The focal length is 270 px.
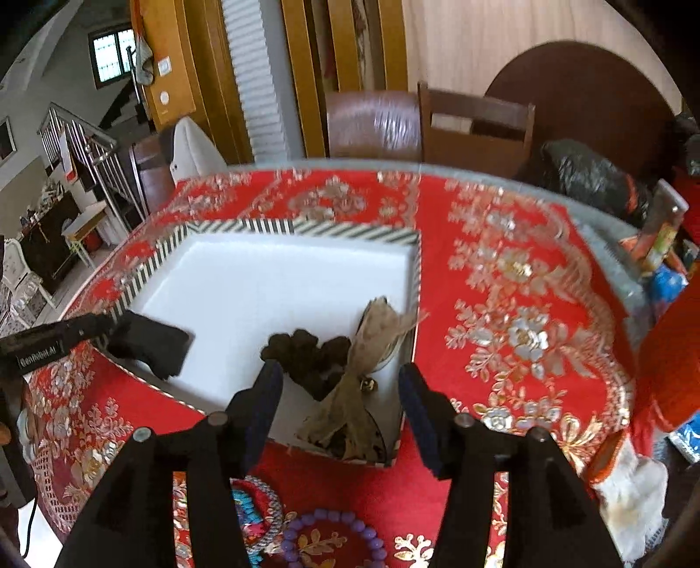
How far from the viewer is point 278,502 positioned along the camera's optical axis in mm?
142

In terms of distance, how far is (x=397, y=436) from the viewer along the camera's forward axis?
0.468 ft

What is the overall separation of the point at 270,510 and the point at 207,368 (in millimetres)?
139

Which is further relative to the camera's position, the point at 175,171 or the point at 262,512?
the point at 175,171

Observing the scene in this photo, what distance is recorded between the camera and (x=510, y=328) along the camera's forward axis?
0.724 ft

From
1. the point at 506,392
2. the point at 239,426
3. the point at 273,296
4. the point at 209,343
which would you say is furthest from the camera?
the point at 273,296

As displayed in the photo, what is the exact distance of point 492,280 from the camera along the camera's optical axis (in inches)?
10.41

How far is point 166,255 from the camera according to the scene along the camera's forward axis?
0.322 m

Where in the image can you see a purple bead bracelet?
(332, 540)

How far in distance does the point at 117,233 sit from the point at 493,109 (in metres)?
2.994

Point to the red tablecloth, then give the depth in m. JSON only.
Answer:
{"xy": [524, 306], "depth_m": 0.234}

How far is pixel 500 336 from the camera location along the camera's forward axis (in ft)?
0.714

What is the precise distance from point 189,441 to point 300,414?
0.135 metres

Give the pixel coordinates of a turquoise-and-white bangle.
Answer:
(258, 511)

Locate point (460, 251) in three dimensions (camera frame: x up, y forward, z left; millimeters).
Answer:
(58, 300, -151)

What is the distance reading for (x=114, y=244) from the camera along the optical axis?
83.61 inches

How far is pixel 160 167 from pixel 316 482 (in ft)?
4.002

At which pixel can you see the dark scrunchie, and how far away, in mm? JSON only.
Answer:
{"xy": [306, 350], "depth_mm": 208}

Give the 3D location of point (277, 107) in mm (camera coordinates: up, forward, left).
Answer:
(792, 882, 251)

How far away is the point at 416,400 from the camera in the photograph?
91 millimetres
